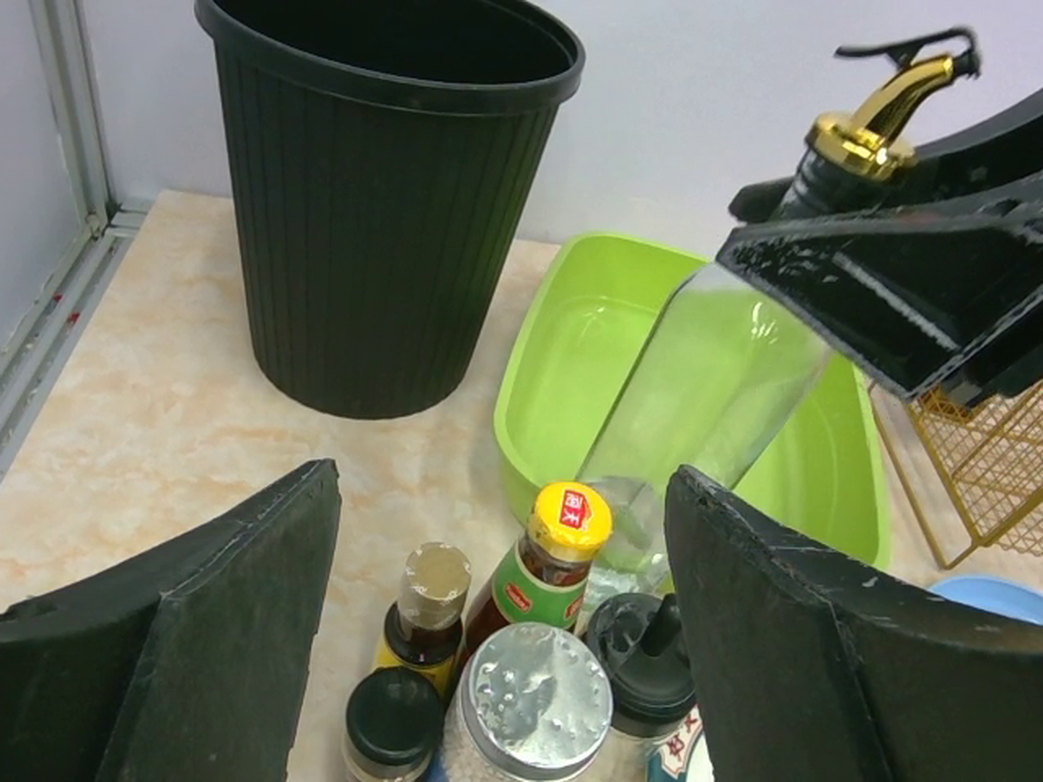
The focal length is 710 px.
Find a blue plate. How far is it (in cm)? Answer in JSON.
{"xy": [1024, 598], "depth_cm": 52.6}
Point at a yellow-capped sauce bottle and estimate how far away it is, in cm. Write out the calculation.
Position in the image: (533, 593)
Edge pixels: (500, 560), (580, 608)
Size in pixels = sqrt((580 - 500)^2 + (608 - 560)^2) = 93 px
Actual size: about 3.9 cm
Depth = focal length * actual size / size in pixels = 710 * 3.9 / 93 = 29.8 cm
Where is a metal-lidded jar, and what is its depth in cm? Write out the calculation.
Position in the image: (528, 716)
Edge pixels: (457, 693), (604, 736)
Size in pixels = sqrt((604 - 457)^2 + (736 - 693)^2) = 153 px
Actual size: about 5.6 cm
Depth = focal length * actual size / size in pixels = 710 * 5.6 / 153 = 26.0 cm
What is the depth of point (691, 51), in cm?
67.6
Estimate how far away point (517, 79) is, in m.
0.511
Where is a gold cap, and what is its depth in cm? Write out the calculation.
Position in the image: (572, 520)
Edge pixels: (537, 499), (603, 543)
Size in pixels = sqrt((603 - 537)^2 + (543 - 499)^2) = 79 px
Actual size: about 3.1 cm
Depth = focal length * actual size / size in pixels = 710 * 3.1 / 79 = 27.9 cm
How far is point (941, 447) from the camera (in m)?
0.649
